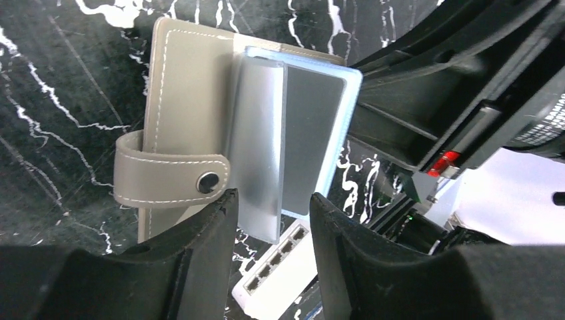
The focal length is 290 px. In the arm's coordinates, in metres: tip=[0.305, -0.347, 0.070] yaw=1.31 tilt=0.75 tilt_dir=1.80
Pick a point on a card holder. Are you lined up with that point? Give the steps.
Card holder: pixel (171, 161)
Where the gripper would land if lowered vertically: (272, 197)
Gap right in the image: about -0.045 m
Gap up in the image: about 0.038 m
Image right, in the arm's axes = (cos(yaw), sin(yaw)) = (cos(1.31), sin(1.31)) = (0.258, 0.966)
Image up, in the arm's axes = (-sin(yaw), cos(yaw)) = (-0.966, 0.258)
Move = gap right * image right + gap up * image up = -0.045 * (0.258, 0.966) + 0.038 * (-0.966, 0.258) = (-0.048, -0.034) m
Target = tip + move = (0.305, -0.347) + (-0.048, -0.034) = (0.257, -0.381) m
Length of the move = sqrt((-0.048)^2 + (-0.034)^2) = 0.059 m
Lined up (within 0.02 m)? 0.059 >= 0.02, so no
